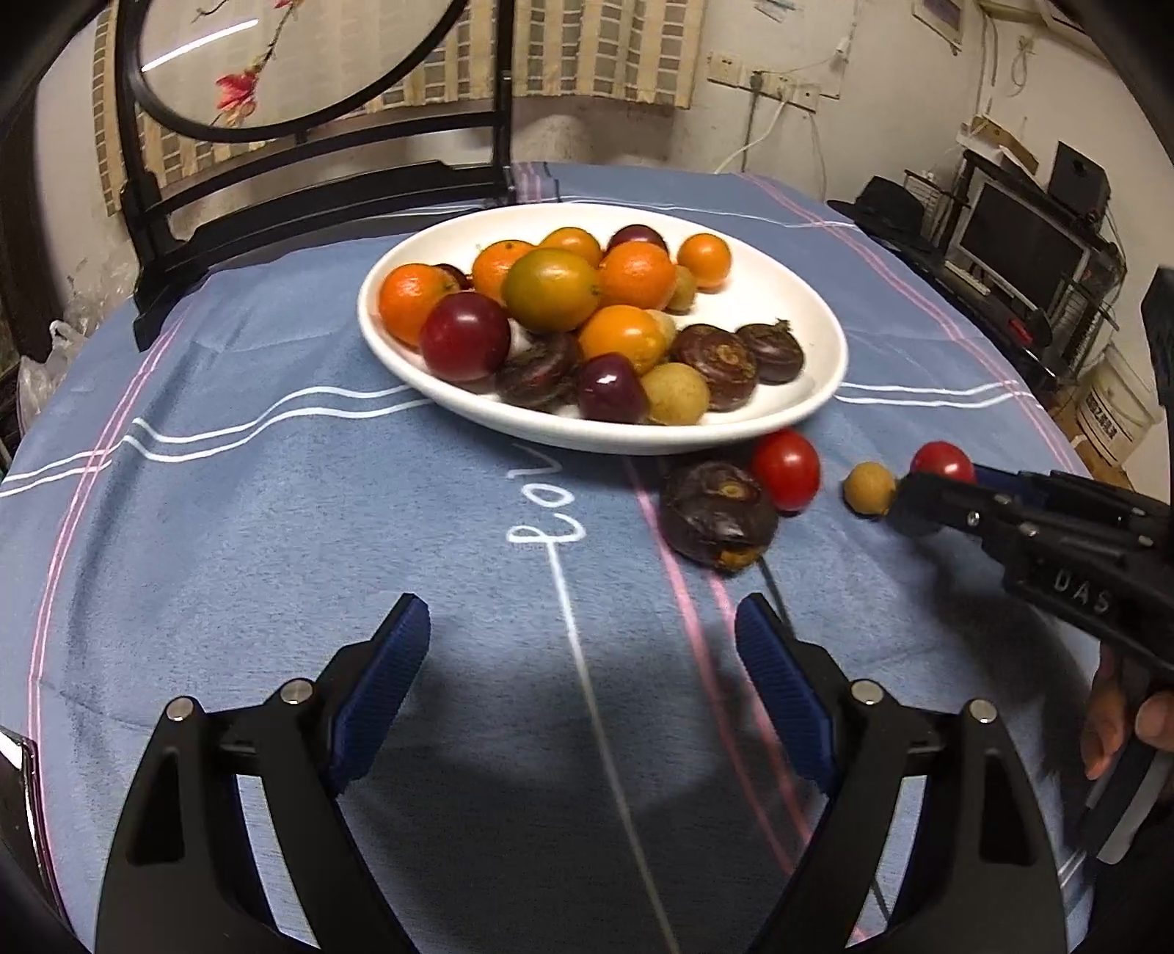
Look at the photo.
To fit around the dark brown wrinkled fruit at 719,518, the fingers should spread 4 cm.
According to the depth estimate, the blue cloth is 15 cm from the camera.
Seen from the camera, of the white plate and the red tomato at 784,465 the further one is the white plate.
